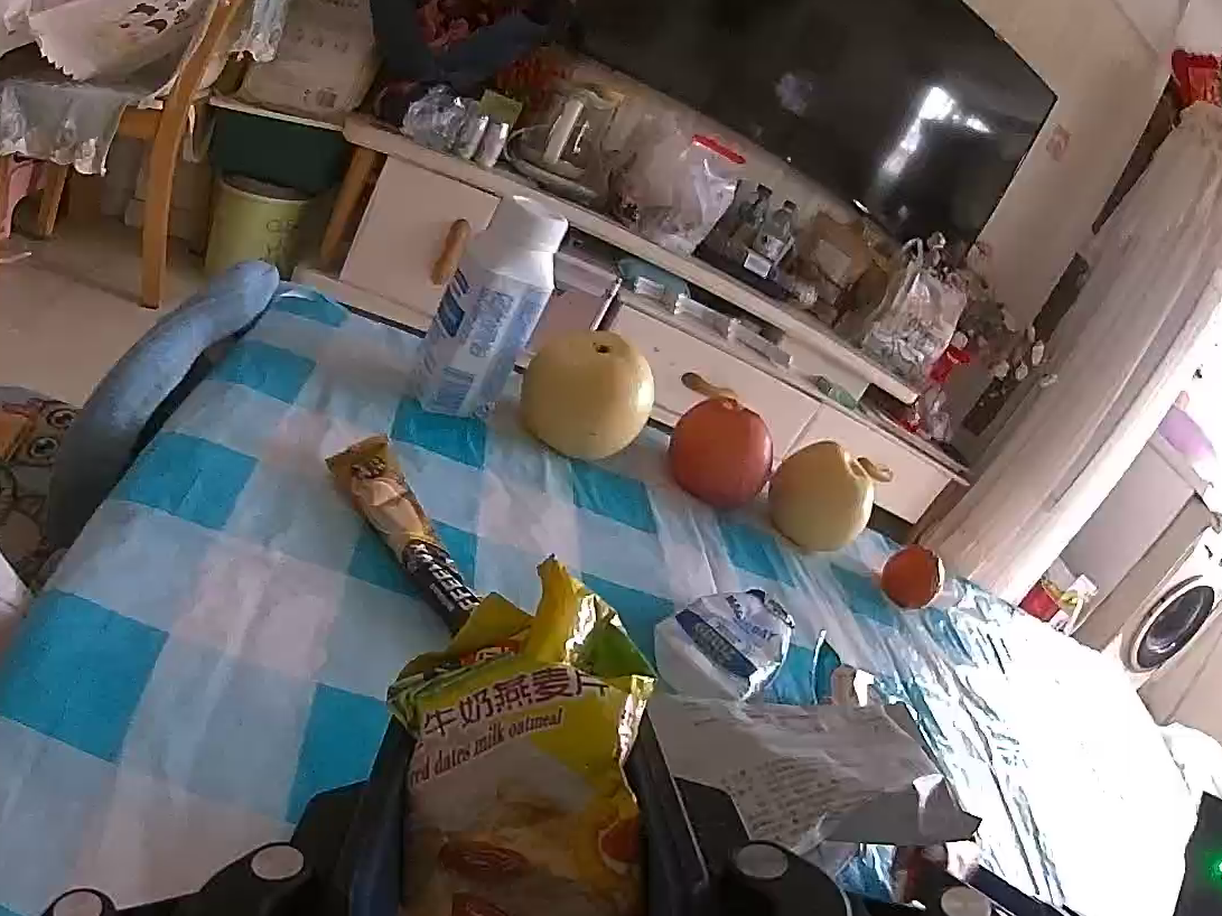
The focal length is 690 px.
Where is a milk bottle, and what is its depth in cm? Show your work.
Position in the image: (493, 308)
Endpoints: (445, 290), (535, 328)
Size in the image = √((535 - 445)² + (328 - 290)²) = 98 px
Actual size ≈ 5.6 cm
Distance from the camera = focal length × actual size / size in the image = 690 × 5.6 / 98 = 39.4 cm
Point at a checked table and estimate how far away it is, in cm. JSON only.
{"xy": [174, 633], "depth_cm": 22.0}
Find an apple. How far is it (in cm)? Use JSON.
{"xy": [719, 450], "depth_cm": 44.4}
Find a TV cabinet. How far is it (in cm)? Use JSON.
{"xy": [644, 274], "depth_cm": 137.7}
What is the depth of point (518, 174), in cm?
122.2
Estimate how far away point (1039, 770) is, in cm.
41.1
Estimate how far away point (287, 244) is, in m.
1.315
